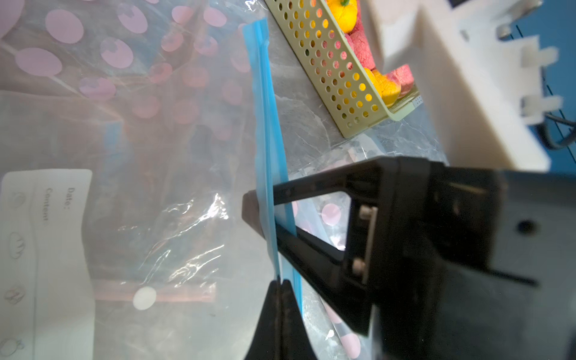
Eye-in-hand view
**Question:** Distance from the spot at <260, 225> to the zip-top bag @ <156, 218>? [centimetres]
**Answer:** 12.9 cm

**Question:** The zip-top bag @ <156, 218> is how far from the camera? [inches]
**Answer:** 7.3 in

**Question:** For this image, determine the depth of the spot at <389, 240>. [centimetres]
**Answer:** 6.9 cm

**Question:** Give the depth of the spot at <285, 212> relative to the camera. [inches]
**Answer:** 4.3 in

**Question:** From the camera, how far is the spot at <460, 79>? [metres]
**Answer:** 0.064 m

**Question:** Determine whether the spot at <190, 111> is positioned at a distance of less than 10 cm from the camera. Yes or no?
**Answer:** no

